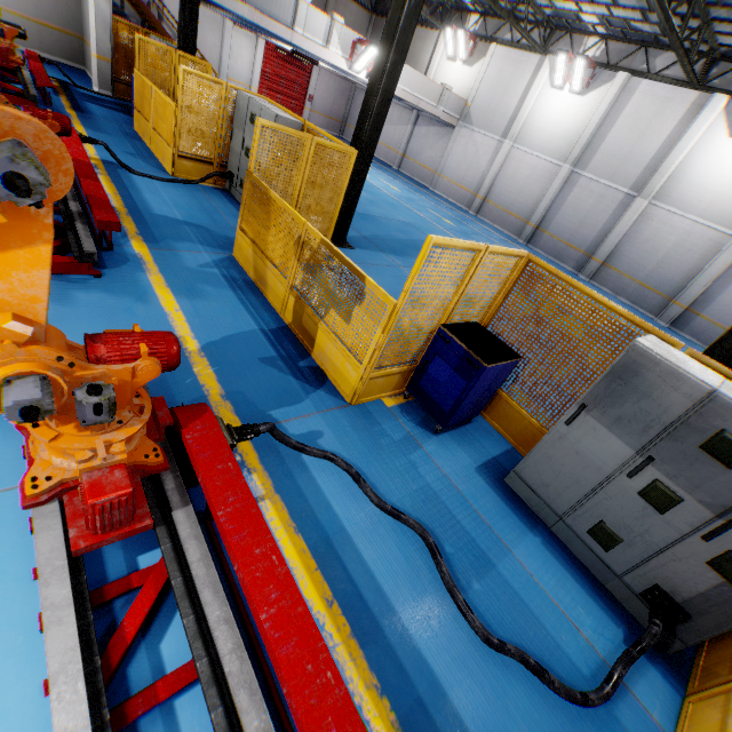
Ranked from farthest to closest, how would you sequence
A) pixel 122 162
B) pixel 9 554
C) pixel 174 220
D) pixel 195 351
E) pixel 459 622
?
1. pixel 122 162
2. pixel 174 220
3. pixel 195 351
4. pixel 459 622
5. pixel 9 554

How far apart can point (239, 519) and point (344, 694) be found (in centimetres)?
113

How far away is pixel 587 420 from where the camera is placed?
12.3 feet

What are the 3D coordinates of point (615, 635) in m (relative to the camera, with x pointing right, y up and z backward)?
(2.35, -2.53, -3.44)

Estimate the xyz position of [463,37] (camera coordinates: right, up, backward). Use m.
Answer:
(5.56, 18.68, -20.80)

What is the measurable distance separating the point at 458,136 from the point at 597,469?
81.7 ft

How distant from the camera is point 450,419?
4590 millimetres

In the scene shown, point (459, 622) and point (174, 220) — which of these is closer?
point (459, 622)

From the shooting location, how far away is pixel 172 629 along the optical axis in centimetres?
234

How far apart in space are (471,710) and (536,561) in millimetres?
1639

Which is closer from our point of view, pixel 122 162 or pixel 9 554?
pixel 9 554

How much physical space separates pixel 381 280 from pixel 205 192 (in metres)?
4.78

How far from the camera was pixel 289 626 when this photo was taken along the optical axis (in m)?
2.05

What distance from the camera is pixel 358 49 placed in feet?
55.8

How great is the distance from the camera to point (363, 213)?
42.1 ft

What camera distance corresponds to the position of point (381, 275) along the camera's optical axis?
8688 mm

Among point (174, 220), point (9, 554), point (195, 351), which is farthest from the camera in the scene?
point (174, 220)

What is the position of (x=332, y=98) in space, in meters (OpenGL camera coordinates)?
(-2.68, 21.20, -29.05)

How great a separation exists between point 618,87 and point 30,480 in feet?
77.5

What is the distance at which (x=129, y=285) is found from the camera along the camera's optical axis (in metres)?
4.95

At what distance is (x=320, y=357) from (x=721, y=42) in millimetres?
19877

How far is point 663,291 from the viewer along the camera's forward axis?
1636 centimetres

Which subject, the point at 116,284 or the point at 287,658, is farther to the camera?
the point at 116,284
